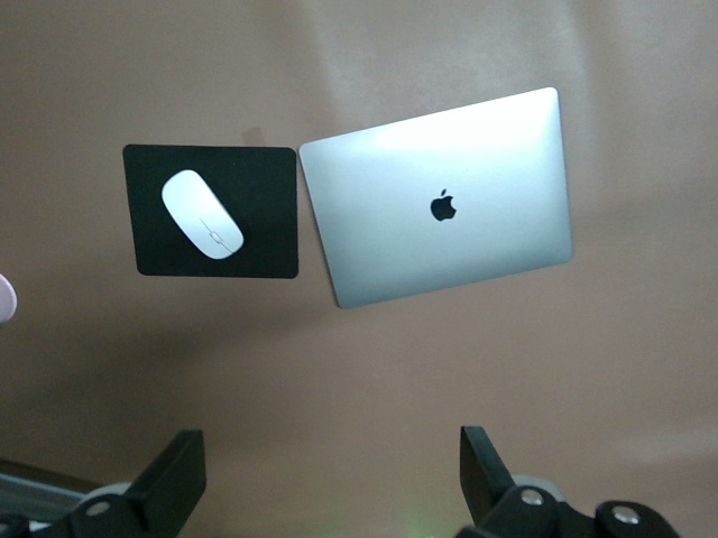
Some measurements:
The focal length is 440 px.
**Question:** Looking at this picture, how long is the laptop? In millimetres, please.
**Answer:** 304

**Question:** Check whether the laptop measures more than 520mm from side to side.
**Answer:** nope

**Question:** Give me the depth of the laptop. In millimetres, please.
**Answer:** 526

